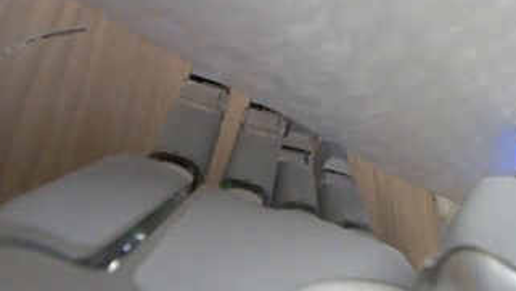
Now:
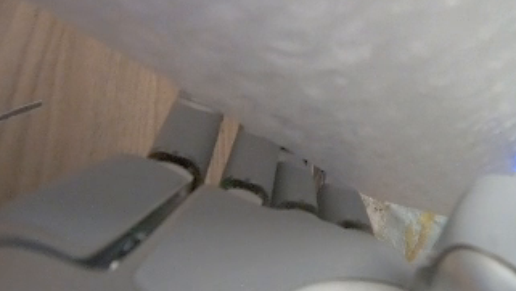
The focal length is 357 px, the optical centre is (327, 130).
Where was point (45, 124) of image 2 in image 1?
[89, 48]
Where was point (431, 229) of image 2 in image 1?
hidden
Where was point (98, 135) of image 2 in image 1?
[141, 67]
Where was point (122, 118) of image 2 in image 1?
[167, 55]
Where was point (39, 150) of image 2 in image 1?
[81, 71]
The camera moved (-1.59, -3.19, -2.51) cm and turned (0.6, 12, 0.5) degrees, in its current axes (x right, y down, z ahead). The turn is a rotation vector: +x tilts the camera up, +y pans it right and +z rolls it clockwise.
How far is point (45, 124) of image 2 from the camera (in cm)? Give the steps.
Same point in image 1: (89, 48)
Lens distortion: small, but non-square pixels can throw off triangulation
Depth ≈ 17.5 cm
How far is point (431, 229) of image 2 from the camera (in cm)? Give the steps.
Same point in image 1: hidden, so can't triangulate
Depth ≈ 49.6 cm
